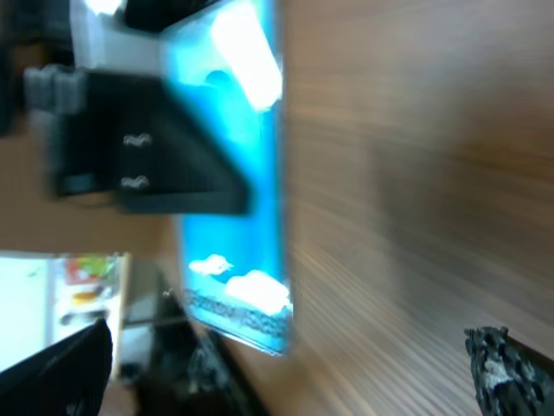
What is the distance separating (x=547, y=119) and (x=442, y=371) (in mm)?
177

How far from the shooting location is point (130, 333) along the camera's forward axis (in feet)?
8.00

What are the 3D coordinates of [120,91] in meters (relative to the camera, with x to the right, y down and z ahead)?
(-0.068, -0.050, 0.165)

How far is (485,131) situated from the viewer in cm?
23.6

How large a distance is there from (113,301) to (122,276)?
0.566 ft

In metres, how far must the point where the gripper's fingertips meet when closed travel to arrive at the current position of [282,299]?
0.05

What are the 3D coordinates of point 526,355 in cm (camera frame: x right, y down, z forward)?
(5.1, 3.0, 7.3)

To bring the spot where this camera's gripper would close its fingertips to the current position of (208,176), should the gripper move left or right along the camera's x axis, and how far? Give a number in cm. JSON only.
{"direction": "left", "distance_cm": 3.1}

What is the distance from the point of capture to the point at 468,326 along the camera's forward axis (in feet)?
0.79

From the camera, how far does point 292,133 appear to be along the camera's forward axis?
0.43 meters

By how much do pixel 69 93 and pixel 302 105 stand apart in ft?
0.99

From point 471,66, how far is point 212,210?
0.21m

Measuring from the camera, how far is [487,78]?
0.772 feet

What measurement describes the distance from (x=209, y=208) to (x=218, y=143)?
26mm

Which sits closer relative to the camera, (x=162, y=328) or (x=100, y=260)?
(x=100, y=260)

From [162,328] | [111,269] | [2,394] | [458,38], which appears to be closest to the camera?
[2,394]

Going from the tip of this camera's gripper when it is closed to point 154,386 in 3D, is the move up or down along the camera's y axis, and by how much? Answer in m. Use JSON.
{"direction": "down", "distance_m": 0.191}

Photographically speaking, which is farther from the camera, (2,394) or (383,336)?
(383,336)

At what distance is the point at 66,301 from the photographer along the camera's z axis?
2.31 meters

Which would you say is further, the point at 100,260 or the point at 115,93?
the point at 100,260

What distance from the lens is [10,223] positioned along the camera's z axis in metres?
0.76

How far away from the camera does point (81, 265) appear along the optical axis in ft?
7.34

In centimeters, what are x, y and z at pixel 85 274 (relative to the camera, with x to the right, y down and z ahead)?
(-111.7, 39.0, 223.7)

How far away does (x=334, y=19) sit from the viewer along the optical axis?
376 millimetres

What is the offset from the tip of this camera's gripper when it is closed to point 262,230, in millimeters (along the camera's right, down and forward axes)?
(-9, -26, 49)

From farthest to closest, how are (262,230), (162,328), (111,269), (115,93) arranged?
(162,328) > (111,269) > (115,93) > (262,230)

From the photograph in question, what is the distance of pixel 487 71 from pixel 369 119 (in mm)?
107
